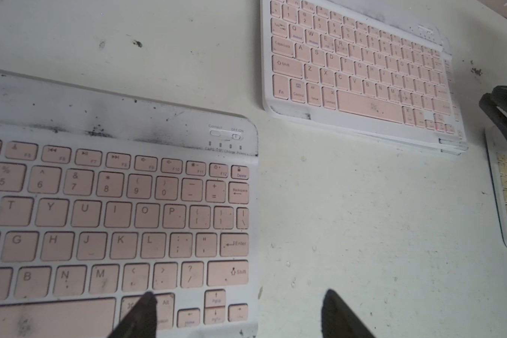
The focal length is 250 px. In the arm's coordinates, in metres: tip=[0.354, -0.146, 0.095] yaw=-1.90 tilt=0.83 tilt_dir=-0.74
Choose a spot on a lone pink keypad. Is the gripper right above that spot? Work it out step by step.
Lone pink keypad: at (66, 219)
Where the gripper would land: (193, 276)
Error right in the picture ≈ -0.072 m
Error up in the picture ≈ 0.031 m
Picture right, in the arm's axes = (cos(yaw), sin(yaw)) = (cos(-1.90), sin(-1.90)) = (-0.323, -0.946)
Picture up, in the arm's axes = (-sin(yaw), cos(yaw)) = (0.946, -0.323)
Move = error right * picture right + error up * picture up = -0.072 * (-0.323, -0.946) + 0.031 * (0.946, -0.323) = (0.053, 0.058) m
Goal = tip + move = (0.354, -0.146) + (0.053, 0.058) = (0.407, -0.088) m
Length of the move = sqrt(0.053^2 + 0.058^2) = 0.079 m
Lined up (within 0.02 m)? 0.079 >= 0.02, so no
